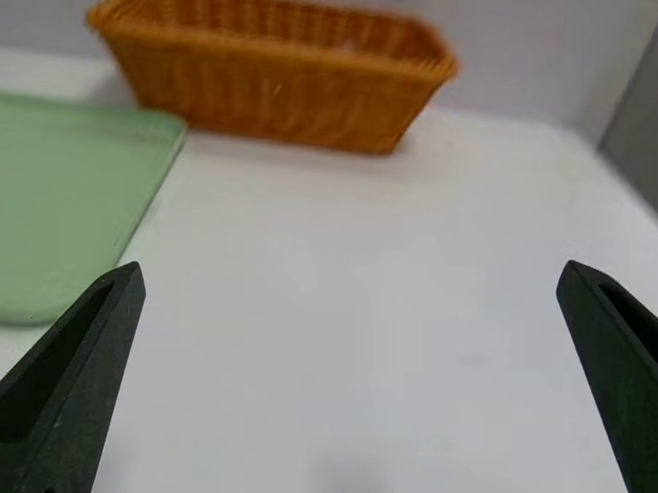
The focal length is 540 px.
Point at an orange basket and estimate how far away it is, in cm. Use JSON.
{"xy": [274, 69], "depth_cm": 40.4}
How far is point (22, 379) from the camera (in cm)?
8.3
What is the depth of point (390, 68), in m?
0.396
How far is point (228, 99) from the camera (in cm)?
43.5
